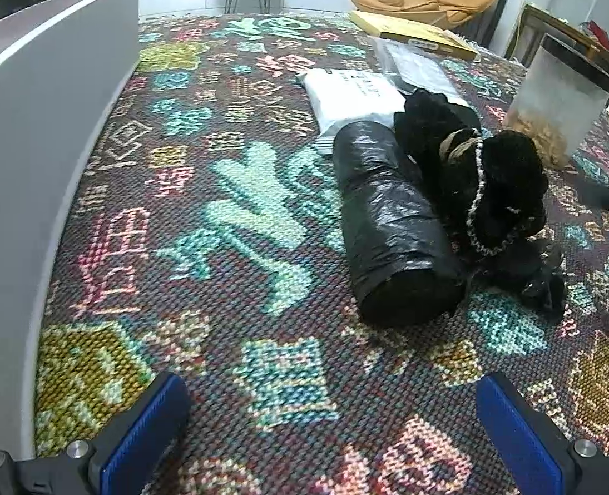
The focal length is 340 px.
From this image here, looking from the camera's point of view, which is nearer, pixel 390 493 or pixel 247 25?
pixel 390 493

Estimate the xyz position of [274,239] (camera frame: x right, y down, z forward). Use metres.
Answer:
(-0.014, -0.004, 0.163)

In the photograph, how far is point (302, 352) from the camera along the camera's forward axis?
0.423 ft

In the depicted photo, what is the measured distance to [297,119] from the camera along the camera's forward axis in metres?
0.240

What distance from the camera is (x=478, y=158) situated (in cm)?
13.4

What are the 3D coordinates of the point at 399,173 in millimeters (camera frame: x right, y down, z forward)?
(43, -34, 151)

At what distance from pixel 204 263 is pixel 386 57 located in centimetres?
30.4

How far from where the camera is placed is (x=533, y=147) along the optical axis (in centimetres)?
12.6

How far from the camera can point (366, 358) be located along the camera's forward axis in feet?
0.431

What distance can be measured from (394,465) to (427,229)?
89 mm

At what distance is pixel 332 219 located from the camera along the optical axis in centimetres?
17.9

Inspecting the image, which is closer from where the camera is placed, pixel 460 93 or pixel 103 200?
pixel 103 200

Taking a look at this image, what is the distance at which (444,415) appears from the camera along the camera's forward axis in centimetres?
11.7

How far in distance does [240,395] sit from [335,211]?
10.7cm

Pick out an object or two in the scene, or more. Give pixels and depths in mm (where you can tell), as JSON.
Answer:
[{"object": "patterned woven cloth", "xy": [236, 206], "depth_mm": 176}, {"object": "frosted clear container", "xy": [560, 100]}, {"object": "white poly mailer", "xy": [352, 92], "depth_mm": 230}, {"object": "black plastic-bag roll", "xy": [394, 227], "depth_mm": 125}]

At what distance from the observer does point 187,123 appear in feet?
0.732

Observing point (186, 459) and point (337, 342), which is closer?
point (186, 459)

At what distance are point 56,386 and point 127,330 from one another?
4.1 cm
